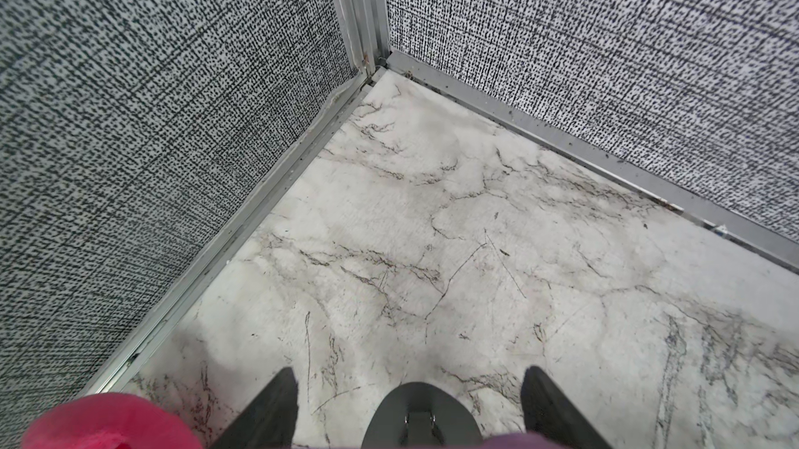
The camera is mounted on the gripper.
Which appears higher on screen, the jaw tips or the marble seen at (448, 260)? In the picture, the marble seen at (448, 260) appears higher than the jaw tips.
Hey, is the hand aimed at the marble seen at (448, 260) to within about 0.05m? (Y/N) N
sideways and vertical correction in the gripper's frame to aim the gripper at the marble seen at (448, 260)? In the end effector's frame, pointing the fingers straight at the marble seen at (448, 260) calls for a shift of 39mm to the right and 61mm down.
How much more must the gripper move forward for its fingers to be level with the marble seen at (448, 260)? Moving straight along its axis, the tool tip reaches the level of the marble seen at (448, 260) after 151mm.
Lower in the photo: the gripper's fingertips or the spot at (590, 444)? In the photo, the spot at (590, 444) appears lower than the gripper's fingertips.
